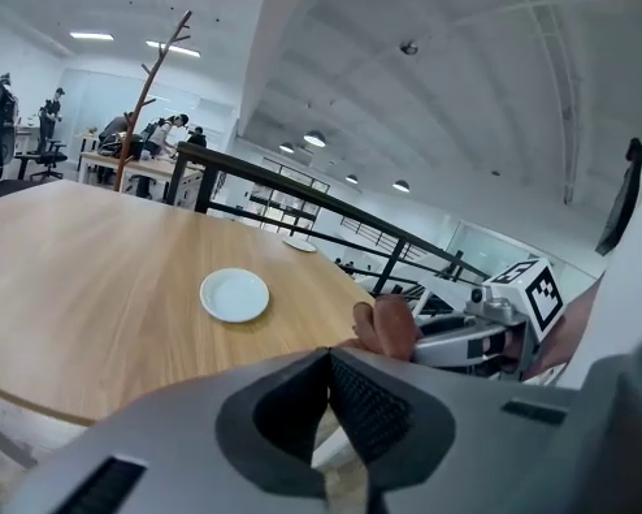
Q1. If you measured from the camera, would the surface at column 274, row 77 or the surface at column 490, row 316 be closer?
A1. surface at column 490, row 316

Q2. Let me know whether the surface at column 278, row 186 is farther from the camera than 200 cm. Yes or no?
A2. No

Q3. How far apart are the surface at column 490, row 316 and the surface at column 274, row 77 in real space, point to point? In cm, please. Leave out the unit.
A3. 502.7

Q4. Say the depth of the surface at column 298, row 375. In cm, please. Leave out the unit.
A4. 7.9

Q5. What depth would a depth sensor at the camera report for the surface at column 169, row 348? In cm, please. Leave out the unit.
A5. 19.8

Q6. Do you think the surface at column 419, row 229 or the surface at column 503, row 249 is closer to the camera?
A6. surface at column 503, row 249

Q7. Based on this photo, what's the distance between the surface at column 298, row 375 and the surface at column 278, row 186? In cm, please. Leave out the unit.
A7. 93.8

